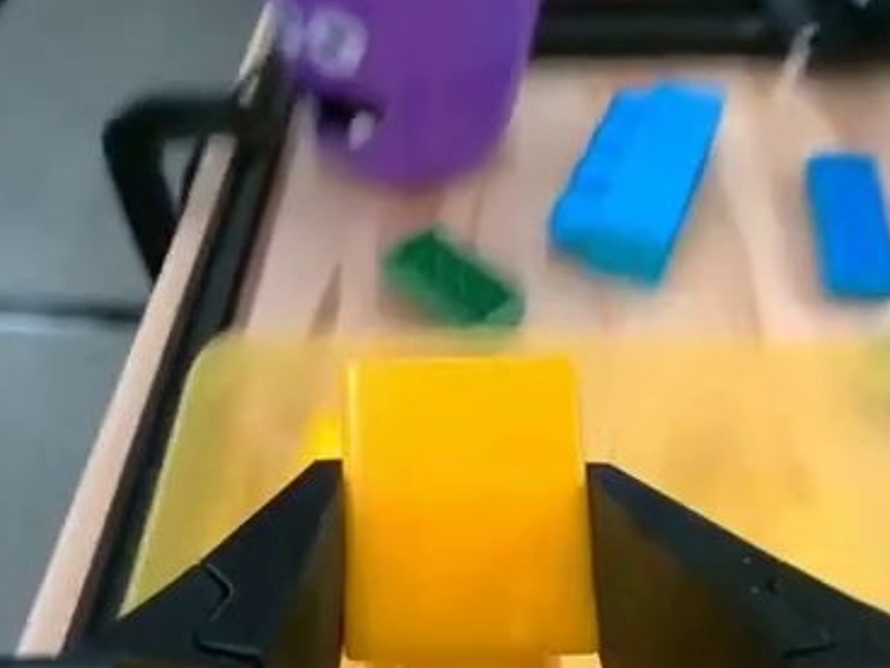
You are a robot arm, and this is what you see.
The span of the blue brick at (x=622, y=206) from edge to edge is 59 millimetres.
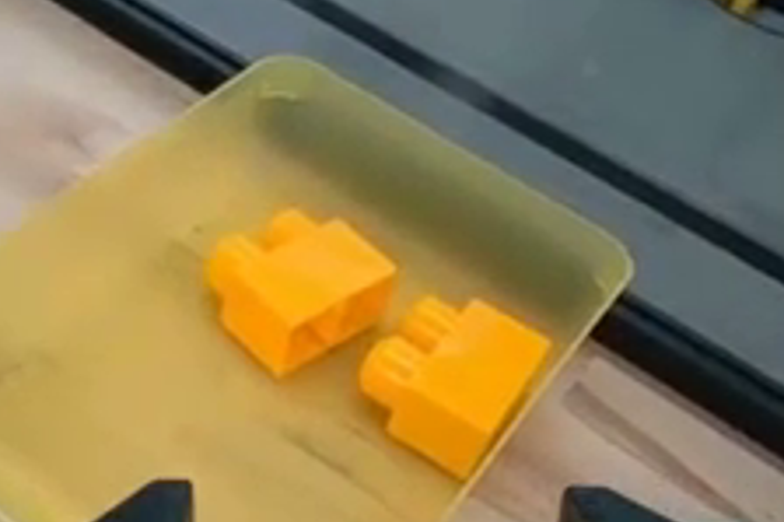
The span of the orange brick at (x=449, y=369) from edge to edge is 57 millimetres.
